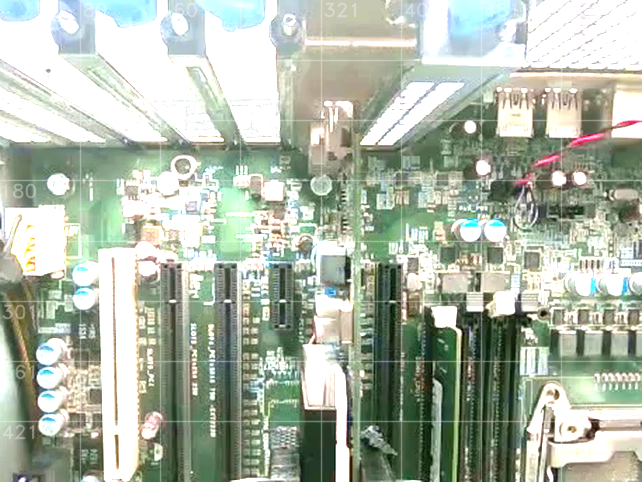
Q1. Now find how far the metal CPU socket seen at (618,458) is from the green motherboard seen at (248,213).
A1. 18 cm

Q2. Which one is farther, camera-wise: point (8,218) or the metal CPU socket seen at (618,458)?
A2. the metal CPU socket seen at (618,458)

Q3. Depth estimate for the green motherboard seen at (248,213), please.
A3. 21 cm

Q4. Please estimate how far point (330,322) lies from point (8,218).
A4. 12 cm

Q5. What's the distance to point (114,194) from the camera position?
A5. 21 cm

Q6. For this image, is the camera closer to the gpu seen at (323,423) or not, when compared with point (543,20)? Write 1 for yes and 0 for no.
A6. 1

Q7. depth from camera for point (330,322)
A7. 15 cm

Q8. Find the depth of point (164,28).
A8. 10 cm

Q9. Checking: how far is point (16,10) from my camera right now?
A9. 10 cm

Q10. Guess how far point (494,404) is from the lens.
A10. 22 cm

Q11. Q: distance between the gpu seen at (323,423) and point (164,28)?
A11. 9 cm

